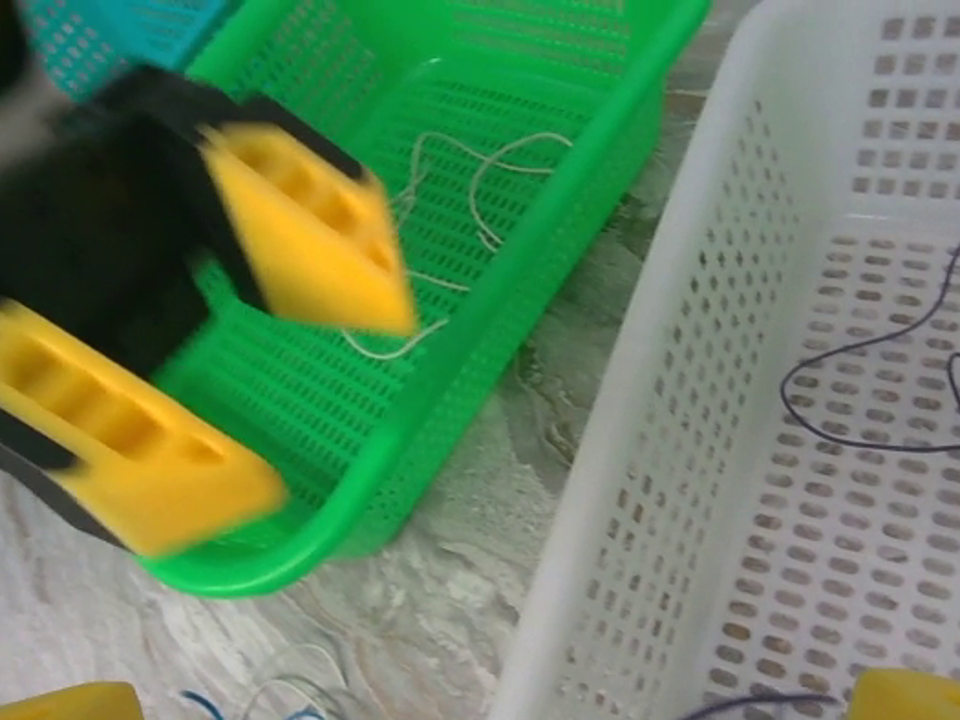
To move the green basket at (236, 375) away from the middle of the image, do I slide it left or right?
left

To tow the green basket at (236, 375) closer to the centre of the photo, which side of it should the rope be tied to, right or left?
right

